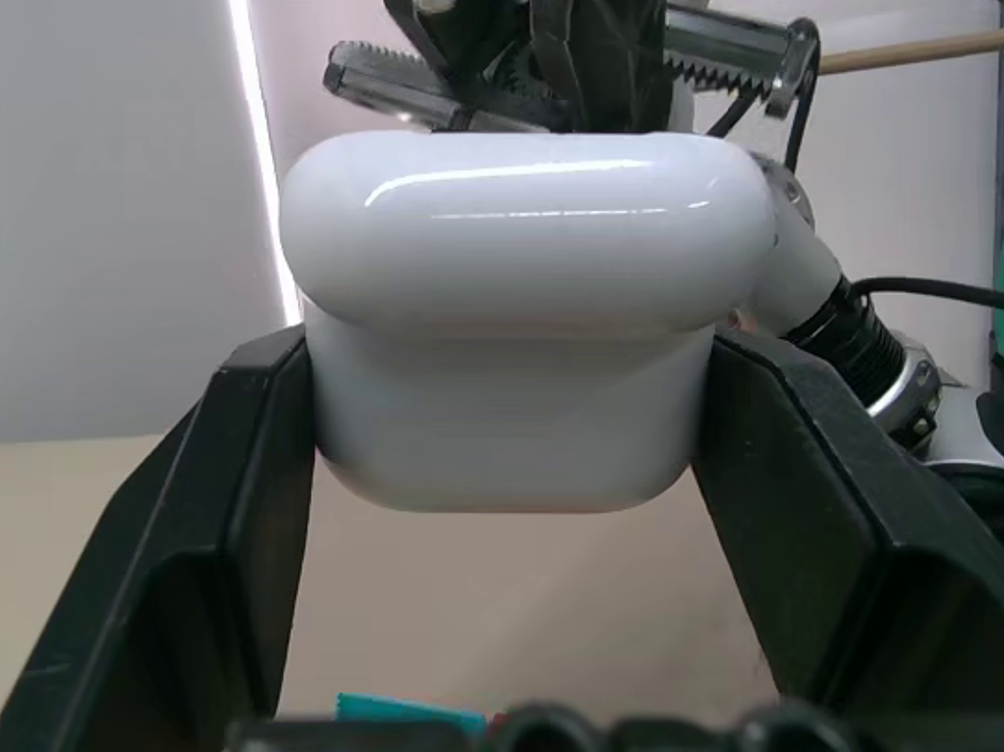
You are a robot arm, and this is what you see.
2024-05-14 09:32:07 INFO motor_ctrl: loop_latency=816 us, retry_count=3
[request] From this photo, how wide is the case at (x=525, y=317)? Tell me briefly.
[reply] 44 millimeters or so.
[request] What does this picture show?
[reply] A glossy white rounded object is held between two black gripper fingers, with another robot arm and gripper behind it above a beige surface.
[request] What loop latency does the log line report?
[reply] The log line reports a loop latency of 816 us.
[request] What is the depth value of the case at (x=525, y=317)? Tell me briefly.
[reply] Somewhere near 74 millimeters.
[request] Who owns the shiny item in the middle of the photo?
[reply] Can't tell from the photo.
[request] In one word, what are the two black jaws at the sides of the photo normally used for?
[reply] Gripping
